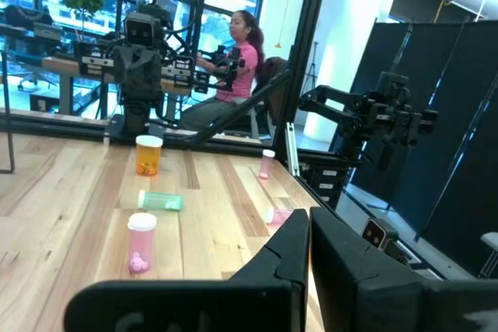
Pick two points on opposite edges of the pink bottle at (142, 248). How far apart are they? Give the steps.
Actual size: about 6.7 cm
Endpoints: (142, 213), (142, 272)
Apparent size = 272 - 213 = 59 px
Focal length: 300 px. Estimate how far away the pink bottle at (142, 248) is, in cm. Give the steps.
Depth = focal length * actual size / apparent size = 300 * 6.7 / 59 = 34.1 cm
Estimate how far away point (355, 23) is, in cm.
366.9
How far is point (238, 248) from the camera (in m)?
0.412
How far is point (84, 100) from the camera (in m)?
2.490
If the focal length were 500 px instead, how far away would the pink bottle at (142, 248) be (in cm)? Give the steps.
Depth = focal length * actual size / apparent size = 500 * 6.7 / 59 = 56.8 cm
